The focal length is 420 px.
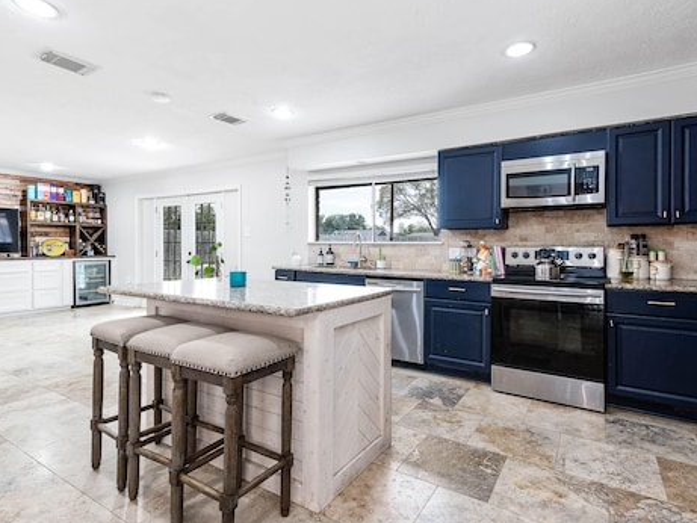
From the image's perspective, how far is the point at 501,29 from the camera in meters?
2.38

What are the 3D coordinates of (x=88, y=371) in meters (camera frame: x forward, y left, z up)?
(3.90, 2.34, -0.99)

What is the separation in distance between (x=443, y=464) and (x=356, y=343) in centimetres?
82

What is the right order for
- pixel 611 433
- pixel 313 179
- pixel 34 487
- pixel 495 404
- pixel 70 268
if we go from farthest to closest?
pixel 70 268, pixel 313 179, pixel 495 404, pixel 611 433, pixel 34 487

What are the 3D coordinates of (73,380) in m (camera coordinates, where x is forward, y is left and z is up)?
(3.65, 2.31, -1.00)

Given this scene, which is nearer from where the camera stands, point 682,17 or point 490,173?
point 682,17

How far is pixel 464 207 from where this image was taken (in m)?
3.75

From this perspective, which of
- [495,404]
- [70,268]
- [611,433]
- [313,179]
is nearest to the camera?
[611,433]

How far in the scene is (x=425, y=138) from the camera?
398 centimetres

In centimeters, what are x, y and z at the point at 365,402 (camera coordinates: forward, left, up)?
(222, -9, -74)

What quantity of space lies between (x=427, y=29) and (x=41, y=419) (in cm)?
346

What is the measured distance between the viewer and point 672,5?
6.94ft

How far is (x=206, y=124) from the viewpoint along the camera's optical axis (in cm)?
434

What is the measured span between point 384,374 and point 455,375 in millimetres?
1567

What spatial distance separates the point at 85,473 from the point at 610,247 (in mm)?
3808

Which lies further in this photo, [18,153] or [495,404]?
[18,153]

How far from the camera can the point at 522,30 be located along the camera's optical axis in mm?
2393

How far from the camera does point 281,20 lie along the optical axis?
91.8 inches

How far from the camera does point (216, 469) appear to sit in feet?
7.24

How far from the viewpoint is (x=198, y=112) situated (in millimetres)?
3952

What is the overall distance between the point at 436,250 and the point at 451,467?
241cm

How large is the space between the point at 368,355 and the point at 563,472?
116cm
